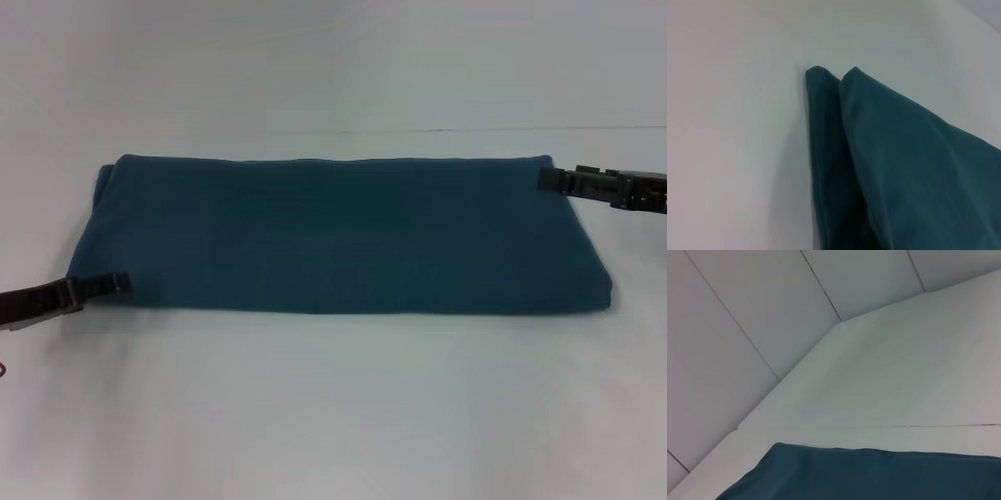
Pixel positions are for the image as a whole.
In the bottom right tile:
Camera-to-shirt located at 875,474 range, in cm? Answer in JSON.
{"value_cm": 44.6}
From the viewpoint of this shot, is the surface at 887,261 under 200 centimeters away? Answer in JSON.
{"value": true}
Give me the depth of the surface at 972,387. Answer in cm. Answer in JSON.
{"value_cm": 49.1}
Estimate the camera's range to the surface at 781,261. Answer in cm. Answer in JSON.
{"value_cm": 109.5}
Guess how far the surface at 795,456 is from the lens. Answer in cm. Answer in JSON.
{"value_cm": 60.1}
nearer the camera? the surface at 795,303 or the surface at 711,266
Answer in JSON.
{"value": "surface at 711,266"}
